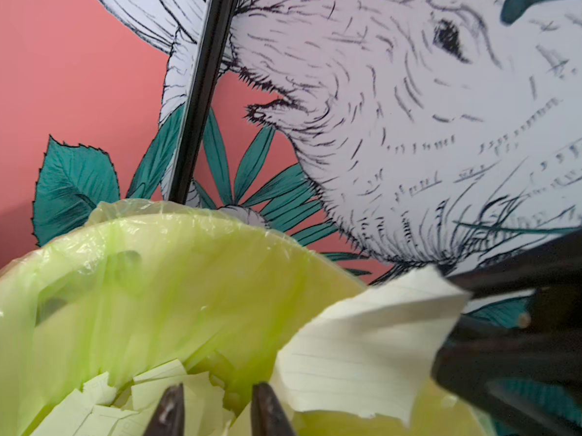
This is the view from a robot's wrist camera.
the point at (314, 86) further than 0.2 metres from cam Yes
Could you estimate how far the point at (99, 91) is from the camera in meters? 0.354 metres
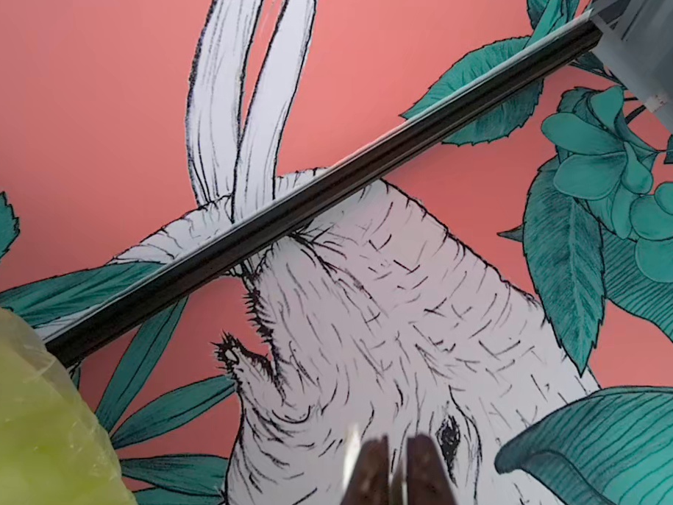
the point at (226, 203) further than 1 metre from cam No
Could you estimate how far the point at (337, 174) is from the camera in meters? 0.662 metres
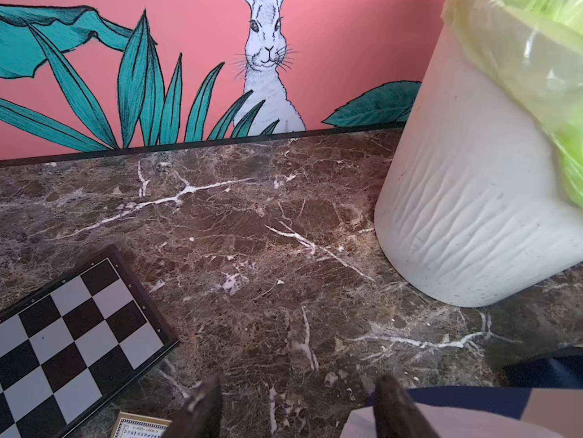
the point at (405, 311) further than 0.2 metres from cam Yes
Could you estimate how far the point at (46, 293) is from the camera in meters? 0.334 metres
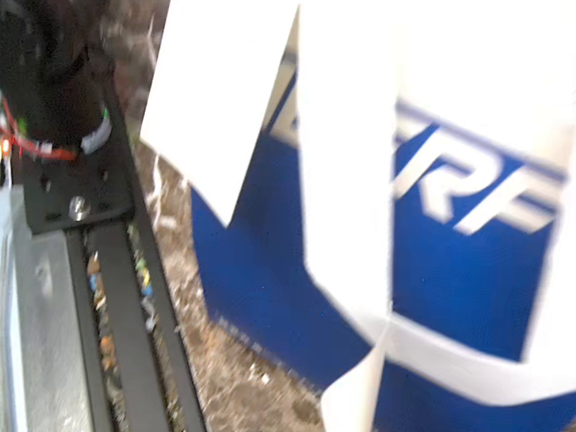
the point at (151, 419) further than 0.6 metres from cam No
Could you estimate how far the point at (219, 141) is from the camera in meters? 0.153 metres
